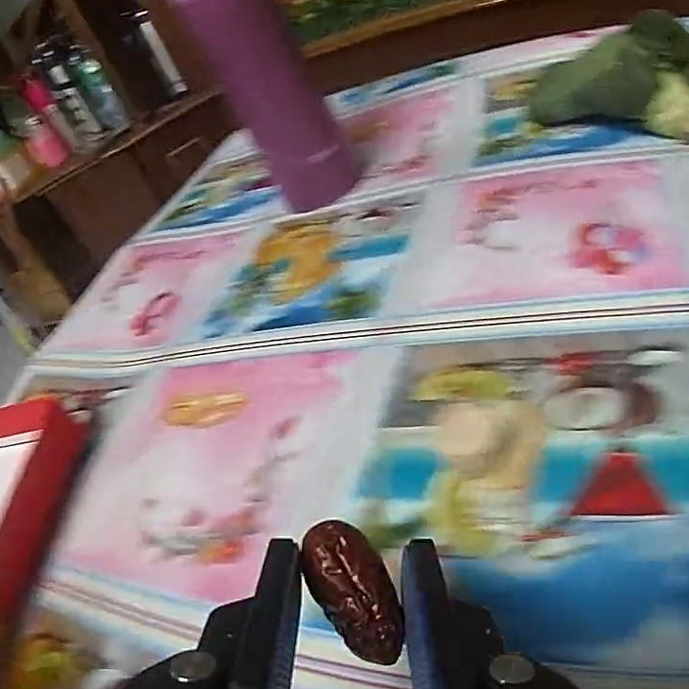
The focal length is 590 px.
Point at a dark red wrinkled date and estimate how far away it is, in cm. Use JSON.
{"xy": [355, 593], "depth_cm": 11.8}
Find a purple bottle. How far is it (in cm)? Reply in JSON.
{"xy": [256, 80], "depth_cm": 33.3}
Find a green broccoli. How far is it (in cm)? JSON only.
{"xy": [627, 71], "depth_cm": 27.8}
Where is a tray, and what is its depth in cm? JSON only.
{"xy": [11, 544], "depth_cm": 23.9}
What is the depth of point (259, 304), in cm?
33.4
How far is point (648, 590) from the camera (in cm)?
14.0
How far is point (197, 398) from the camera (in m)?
0.293
